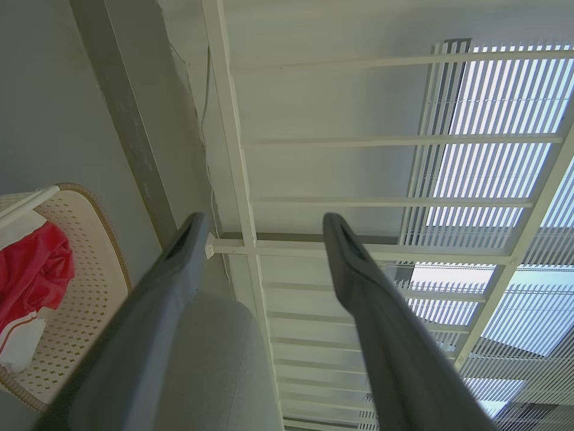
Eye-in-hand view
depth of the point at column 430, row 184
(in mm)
approx. 916 mm
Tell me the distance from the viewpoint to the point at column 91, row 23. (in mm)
approx. 507 mm
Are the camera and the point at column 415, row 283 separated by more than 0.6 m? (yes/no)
yes
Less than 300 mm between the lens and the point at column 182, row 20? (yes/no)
no
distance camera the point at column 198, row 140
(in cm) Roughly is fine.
approx. 95 cm
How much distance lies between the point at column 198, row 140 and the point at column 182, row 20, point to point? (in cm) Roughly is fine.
approx. 35 cm
